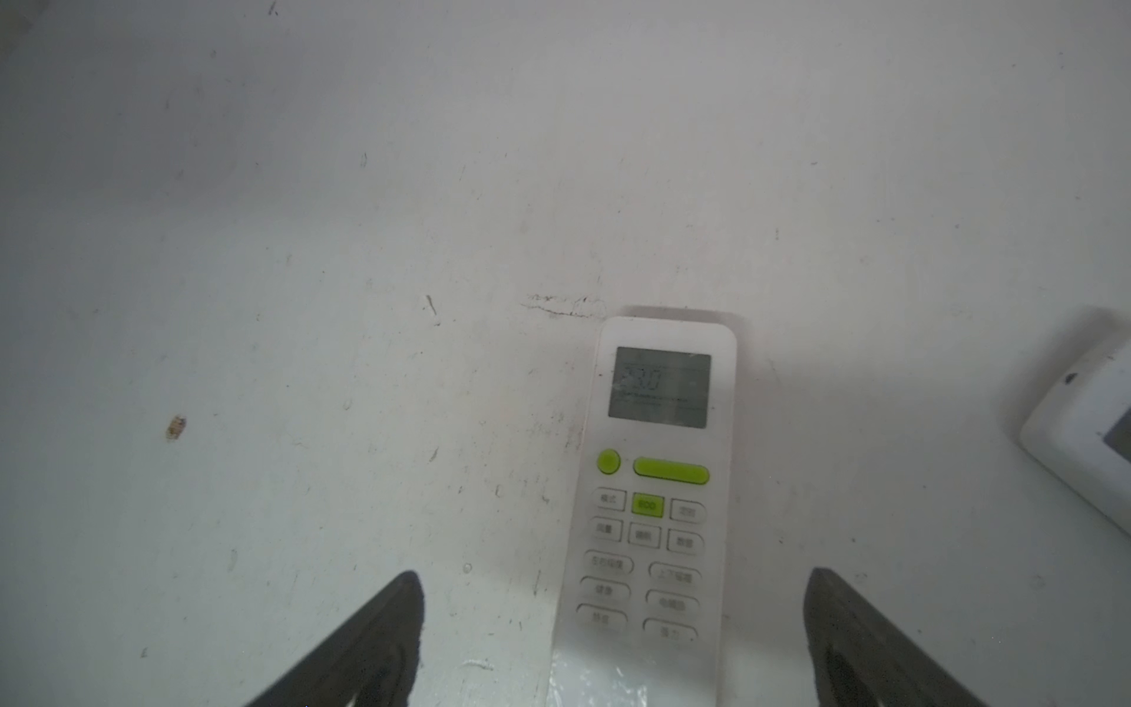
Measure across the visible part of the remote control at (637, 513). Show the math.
True span ≈ 5.5 cm
Opposite edges: (572, 510), (726, 519)
Span in the image = sqrt((726 - 572)^2 + (519 - 510)^2) = 154 px
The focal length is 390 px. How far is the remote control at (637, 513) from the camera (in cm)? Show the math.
Depth = focal length * true span / span in the image = 390 * 5.5 / 154 = 13.9 cm
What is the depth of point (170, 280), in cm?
23.7
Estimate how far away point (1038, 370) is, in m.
0.14
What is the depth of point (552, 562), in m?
0.15
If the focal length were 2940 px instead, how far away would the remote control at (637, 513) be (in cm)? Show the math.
Depth = focal length * true span / span in the image = 2940 * 5.5 / 154 = 105.0 cm
